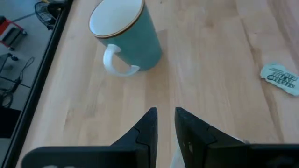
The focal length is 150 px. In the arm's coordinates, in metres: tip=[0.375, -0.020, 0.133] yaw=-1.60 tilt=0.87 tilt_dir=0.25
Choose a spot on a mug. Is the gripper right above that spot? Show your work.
Mug: pixel (124, 34)
Going straight down, the gripper lands at: (187, 138)
Gap right in the image ≈ -0.058 m
Gap up in the image ≈ 0.124 m
Image right, in the arm's axes = (cos(yaw), sin(yaw)) = (cos(-1.60), sin(-1.60)) = (-0.029, -1.000)
Image up, in the arm's axes = (-sin(yaw), cos(yaw)) = (1.000, -0.029)
Move = gap right · image right + gap up · image up = -0.058 · (-0.029, -1.000) + 0.124 · (1.000, -0.029) = (0.126, 0.054) m
Target = tip + move = (0.375, -0.020) + (0.126, 0.054) = (0.501, 0.034) m
Length of the move = √(0.126² + 0.054²) = 0.137 m
Lined up (within 0.02 m)? 0.137 ≥ 0.02, so no
